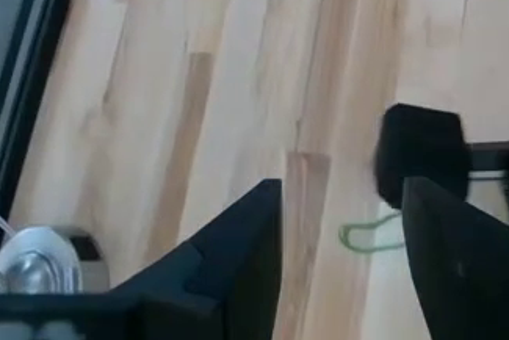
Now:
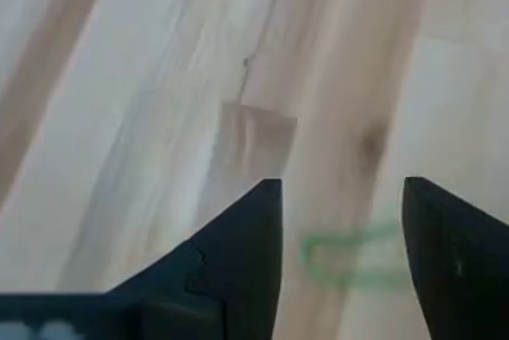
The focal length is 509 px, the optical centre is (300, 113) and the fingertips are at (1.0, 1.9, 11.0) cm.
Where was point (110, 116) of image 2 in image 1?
[225, 172]
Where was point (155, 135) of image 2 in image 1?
[252, 178]
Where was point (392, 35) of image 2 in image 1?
[382, 89]
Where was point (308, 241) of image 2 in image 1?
[345, 230]
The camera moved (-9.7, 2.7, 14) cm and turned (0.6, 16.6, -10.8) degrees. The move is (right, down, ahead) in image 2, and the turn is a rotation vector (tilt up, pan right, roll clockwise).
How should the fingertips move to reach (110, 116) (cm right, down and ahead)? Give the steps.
In image 1: (225, 172)
Lens distortion: small
Without the rotation = (225, 172) rotated by (-0.6, -16.6, 10.8) degrees = (52, 152)
Shift in x = 52 - 110 = -58 px
Pixels from centre = 52 - 300 = -248 px
Depth = (focal length * move right - pixels from centre * move ahead) / shift = (509 * (-9.7) - (-248) * 14) / (-58) = (-4937.3 - (-3472)) / (-58) = -1465.3 / (-58) = 25.3 cm
Right of the camera = (x - centre x) * depth / focal length = (110 - 300) * 25.3 / 509 = -9.4 cm
Down from the camera = (y - centre y) * depth / focal length = (116 - 113) * 25.3 / 509 = 0.1 cm
From the fingertips = (right, down, depth) - fingertips = (-9.4, 0.1, 25.3) - (1.0, 1.9, 11.0) = (-10.4, -1.8, 14.3) cm
Would the fingertips close on that exact spot? no
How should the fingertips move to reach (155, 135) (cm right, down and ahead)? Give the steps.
In image 1: (252, 178)
Lens distortion: small
Without the rotation = (252, 178) rotated by (-0.6, -16.6, 10.8) degrees = (82, 163)
Shift in x = 82 - 155 = -73 px
Pixels from centre = 82 - 300 = -218 px
Depth = (focal length * move right - pixels from centre * move ahead) / shift = (509 * (-9.7) - (-218) * 14) / (-73) = (-4937.3 - (-3052)) / (-73) = -1885.3 / (-73) = 25.8 cm
Right of the camera = (x - centre x) * depth / focal length = (155 - 300) * 25.8 / 509 = -7.3 cm
Down from the camera = (y - centre y) * depth / focal length = (135 - 113) * 25.8 / 509 = 1.1 cm
From the fingertips = (right, down, depth) - fingertips = (-7.3, 1.1, 25.8) - (1.0, 1.9, 11.0) = (-8.3, -0.8, 14.8) cm
Would the fingertips close on that exact spot? no
